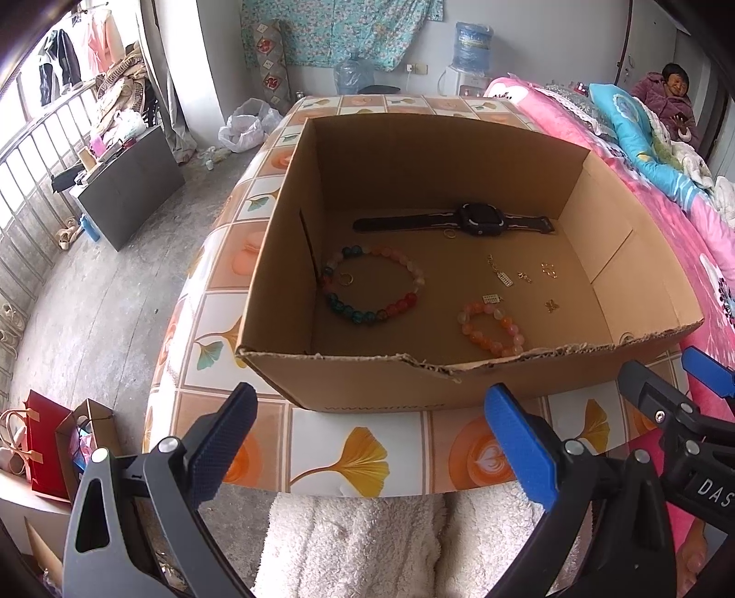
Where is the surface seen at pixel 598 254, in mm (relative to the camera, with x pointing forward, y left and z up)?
(225, -248, 60)

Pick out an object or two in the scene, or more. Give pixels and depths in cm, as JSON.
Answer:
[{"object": "cardboard box", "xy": [460, 382], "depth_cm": 11.4}, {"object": "table", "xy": [368, 460], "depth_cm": 17.2}]

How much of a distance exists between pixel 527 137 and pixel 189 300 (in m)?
0.377

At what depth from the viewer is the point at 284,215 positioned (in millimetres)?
145

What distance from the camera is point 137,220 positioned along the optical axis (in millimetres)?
1021

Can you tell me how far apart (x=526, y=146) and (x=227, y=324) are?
1.103 ft

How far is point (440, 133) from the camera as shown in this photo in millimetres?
221

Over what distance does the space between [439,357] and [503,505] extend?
0.466ft

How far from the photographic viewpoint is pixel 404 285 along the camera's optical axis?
9.57 inches

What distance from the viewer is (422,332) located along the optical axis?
221mm

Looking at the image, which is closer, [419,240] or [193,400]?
[193,400]

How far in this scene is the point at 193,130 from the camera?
1249 mm

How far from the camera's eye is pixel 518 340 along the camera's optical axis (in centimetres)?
20.8

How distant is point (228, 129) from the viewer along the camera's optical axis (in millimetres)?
1211

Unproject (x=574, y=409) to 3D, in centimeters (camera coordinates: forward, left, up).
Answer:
(17.9, -17.3, -8.3)

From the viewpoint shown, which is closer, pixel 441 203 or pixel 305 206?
pixel 305 206

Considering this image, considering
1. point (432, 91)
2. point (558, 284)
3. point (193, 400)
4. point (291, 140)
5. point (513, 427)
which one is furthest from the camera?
point (432, 91)

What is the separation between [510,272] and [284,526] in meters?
0.302
